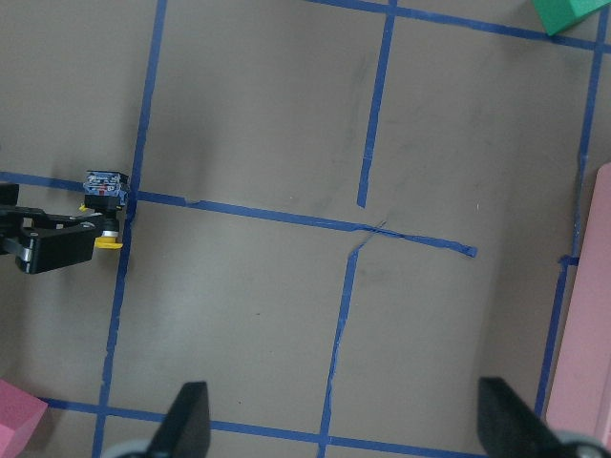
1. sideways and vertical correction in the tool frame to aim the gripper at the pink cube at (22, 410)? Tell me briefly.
Move 303 mm to the left and 154 mm down.
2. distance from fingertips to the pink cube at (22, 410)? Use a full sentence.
The straight-line distance between the gripper tips and the pink cube at (22, 410) is 433 mm.
